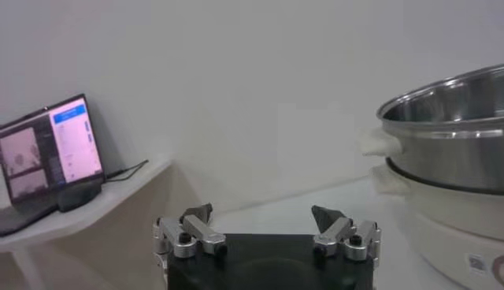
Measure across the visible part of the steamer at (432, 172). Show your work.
True span ≈ 28.0 cm
Endpoints: (432, 83), (432, 265)
Span in pixels = 265 - 83 = 182 px
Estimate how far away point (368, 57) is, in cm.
60.9
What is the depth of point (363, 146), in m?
0.352
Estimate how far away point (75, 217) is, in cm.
44.8
